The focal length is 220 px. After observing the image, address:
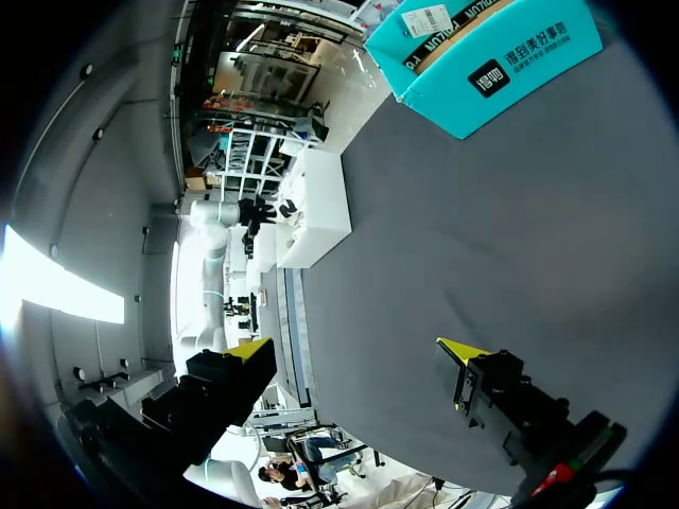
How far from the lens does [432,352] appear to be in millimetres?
378

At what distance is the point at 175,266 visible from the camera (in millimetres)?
3652

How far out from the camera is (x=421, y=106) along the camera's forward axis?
25.6 cm

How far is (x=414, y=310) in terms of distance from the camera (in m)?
0.428

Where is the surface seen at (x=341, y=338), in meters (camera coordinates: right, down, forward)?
(-0.047, 0.251, 0.690)

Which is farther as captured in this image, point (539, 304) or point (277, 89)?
point (277, 89)

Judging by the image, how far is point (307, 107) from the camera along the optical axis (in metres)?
3.045

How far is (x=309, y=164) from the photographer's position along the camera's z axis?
642 mm

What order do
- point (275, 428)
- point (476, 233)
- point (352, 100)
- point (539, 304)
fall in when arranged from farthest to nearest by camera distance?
1. point (352, 100)
2. point (275, 428)
3. point (476, 233)
4. point (539, 304)

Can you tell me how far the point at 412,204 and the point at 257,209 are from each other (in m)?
0.624

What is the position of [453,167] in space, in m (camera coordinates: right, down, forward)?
(0.176, -0.170, 0.349)

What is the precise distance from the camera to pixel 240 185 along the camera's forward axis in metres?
4.427

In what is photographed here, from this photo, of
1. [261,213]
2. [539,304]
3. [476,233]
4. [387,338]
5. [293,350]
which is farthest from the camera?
[293,350]

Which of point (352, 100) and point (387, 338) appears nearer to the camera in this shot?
point (387, 338)

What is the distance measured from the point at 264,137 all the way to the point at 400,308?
14.037 feet

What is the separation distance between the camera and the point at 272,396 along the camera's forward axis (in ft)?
11.796

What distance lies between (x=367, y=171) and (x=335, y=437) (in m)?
2.208

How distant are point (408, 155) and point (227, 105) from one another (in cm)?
337.0

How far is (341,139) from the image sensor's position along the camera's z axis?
2528mm

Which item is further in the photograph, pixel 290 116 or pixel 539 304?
pixel 290 116

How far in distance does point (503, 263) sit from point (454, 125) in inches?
9.21

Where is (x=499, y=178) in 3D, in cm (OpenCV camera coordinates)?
(22.1, -12.7, 27.5)

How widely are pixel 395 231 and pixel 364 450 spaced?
2.374 m
